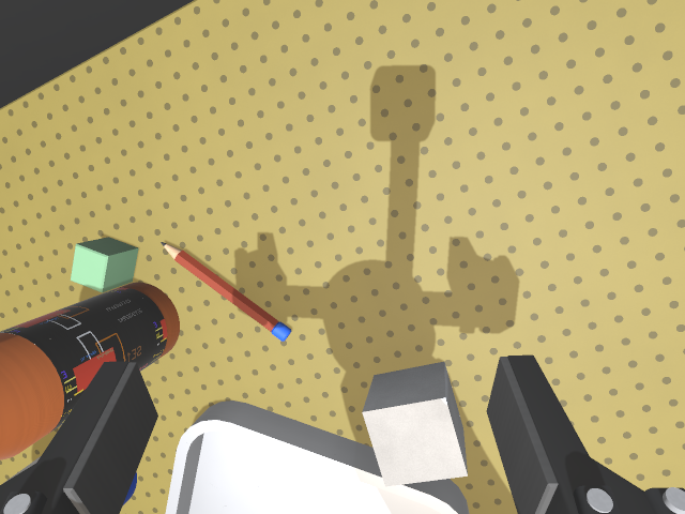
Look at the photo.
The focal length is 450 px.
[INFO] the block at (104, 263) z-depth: 27.5 centimetres
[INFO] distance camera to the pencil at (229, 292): 28.5 centimetres
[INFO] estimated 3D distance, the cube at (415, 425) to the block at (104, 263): 20.7 centimetres
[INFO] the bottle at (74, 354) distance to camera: 22.3 centimetres
